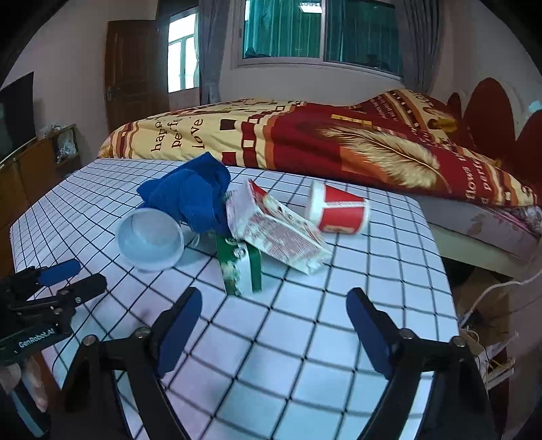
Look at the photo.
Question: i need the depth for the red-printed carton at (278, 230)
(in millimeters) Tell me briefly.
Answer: Somewhere near 176 mm.

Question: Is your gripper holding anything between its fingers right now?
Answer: No, the gripper's fingers are empty.

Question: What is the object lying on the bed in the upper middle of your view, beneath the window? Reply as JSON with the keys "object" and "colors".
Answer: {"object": "patterned bed cover", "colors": ["red", "gold"]}

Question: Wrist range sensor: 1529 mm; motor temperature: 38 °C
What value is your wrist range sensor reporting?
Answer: 1529 mm

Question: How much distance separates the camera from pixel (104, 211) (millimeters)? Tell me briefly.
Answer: Somewhere near 330 mm.

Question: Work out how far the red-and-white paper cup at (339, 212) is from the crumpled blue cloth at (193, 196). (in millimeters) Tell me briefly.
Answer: I'd say 170 mm.

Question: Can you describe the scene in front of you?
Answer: A few items, including a crumpled blue cloth, a pale rounded cup-like object and some printed packages, are grouped on a white surface with dark lines. Behind it is a bed with a red and gold patterned cover, below a window with teal curtains. Black gripper fingers reach in from the bottom of the view.

